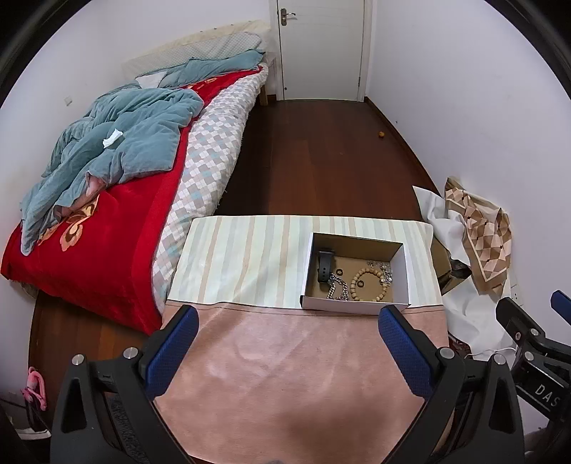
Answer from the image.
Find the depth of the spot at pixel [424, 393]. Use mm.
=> approx. 56 millimeters
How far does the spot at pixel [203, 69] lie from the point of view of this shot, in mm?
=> approx. 1256 millimeters
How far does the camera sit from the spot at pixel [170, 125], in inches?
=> approx. 23.0 inches
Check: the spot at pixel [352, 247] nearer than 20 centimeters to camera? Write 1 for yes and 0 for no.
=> 0
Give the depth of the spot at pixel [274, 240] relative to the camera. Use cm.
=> approx. 46.1 centimeters
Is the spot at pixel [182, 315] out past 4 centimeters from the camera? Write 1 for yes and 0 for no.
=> 1
